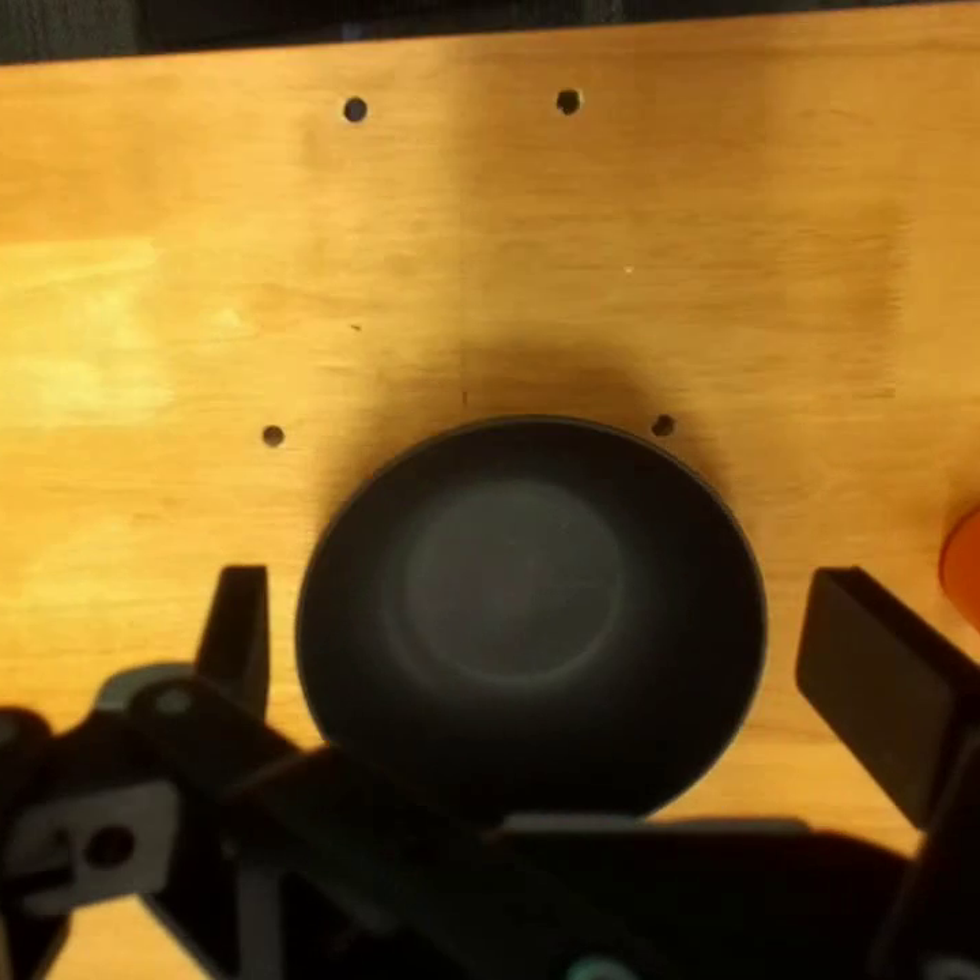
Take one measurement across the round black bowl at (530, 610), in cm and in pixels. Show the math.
Real span: about 17.2 cm
Opposite edges: (297, 627), (764, 607)
Span in the image = sqrt((764 - 297)^2 + (627 - 607)^2) = 467 px
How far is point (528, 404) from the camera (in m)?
0.413
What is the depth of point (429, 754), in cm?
42.4
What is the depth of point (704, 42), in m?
0.370
